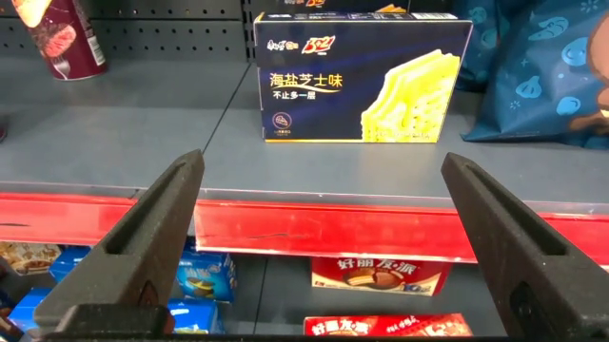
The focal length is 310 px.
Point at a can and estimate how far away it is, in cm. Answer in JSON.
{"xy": [53, 18], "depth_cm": 34.9}
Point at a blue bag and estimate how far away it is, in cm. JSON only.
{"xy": [546, 99], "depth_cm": 24.7}
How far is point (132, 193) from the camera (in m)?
0.238
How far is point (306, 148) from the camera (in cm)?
27.9
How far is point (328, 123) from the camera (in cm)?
27.6
